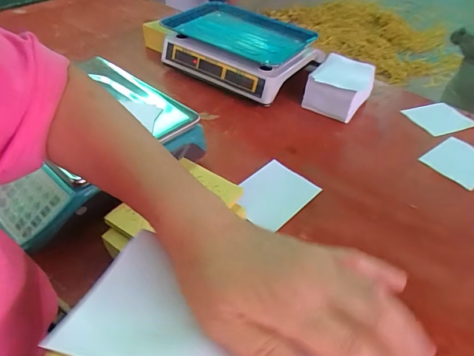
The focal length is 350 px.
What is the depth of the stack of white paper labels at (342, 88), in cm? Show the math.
Endpoints: (308, 76), (369, 96)
Real span ≈ 15.3 cm
Span in pixels = √((369 - 308)² + (96 - 76)²) = 64 px
Distance from the camera = focal length × real span / span in pixels = 350 × 15.3 / 64 = 83.7 cm
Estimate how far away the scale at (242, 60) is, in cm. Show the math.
Endpoints: (161, 19), (303, 67)
Real span ≈ 38.3 cm
Span in pixels = √((303 - 161)² + (67 - 19)²) = 150 px
Distance from the camera = focal length × real span / span in pixels = 350 × 38.3 / 150 = 89.4 cm
